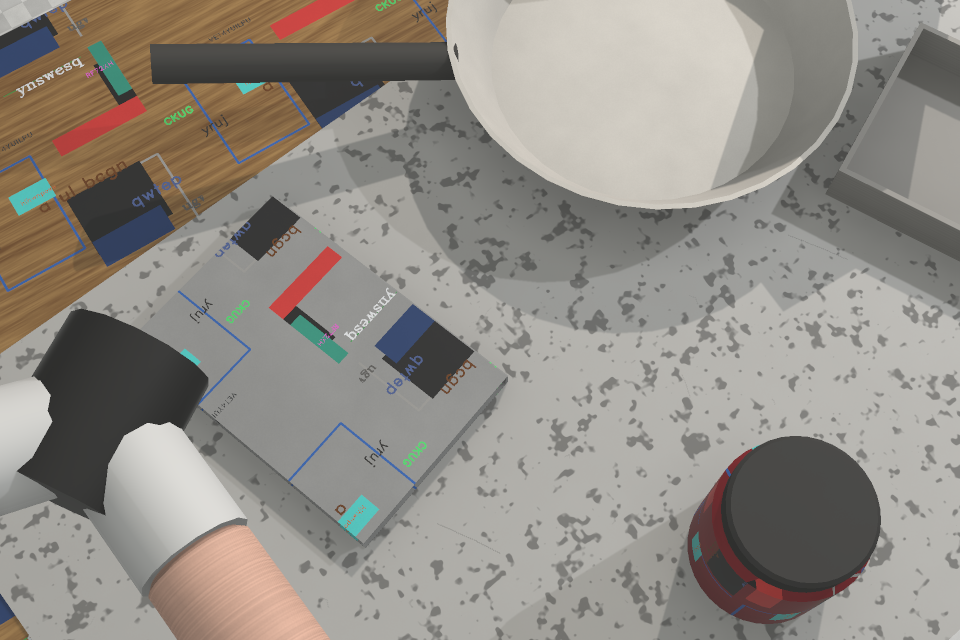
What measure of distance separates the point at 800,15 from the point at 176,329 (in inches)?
16.45

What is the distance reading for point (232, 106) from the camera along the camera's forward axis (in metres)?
0.742

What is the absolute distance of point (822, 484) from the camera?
557mm

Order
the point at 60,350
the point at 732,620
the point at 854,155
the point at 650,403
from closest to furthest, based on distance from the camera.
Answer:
the point at 60,350
the point at 732,620
the point at 650,403
the point at 854,155

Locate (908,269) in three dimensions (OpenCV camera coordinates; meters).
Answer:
(0.247, -0.029, 0.703)

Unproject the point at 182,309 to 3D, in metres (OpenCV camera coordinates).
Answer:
(-0.165, -0.006, 0.678)

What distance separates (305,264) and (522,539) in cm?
19.6

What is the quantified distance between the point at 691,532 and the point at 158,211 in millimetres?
355

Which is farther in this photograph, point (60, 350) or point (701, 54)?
point (701, 54)

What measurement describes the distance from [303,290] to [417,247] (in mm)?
71

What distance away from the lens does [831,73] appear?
2.348ft

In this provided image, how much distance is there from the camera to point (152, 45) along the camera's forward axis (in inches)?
26.35

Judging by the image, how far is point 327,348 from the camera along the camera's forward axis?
26.36 inches

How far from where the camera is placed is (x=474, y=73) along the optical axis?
72.1 centimetres

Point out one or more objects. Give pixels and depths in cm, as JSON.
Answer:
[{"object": "jar", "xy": [784, 530], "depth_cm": 54.9}]

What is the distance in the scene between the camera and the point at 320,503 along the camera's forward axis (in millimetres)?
637

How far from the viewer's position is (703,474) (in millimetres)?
656

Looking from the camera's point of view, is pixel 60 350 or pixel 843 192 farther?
pixel 843 192
